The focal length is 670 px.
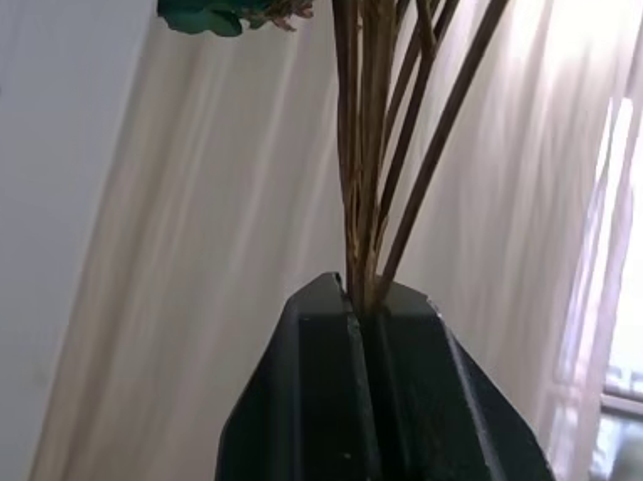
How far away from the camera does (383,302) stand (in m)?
0.083

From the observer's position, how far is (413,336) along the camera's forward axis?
77 millimetres

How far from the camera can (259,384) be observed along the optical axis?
7.2 cm

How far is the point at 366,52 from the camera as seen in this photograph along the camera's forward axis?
8.9 cm

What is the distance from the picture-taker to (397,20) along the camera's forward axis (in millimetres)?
89

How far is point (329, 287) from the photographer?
87 mm

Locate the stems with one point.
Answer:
(393,93)

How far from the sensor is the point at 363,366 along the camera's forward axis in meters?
0.073
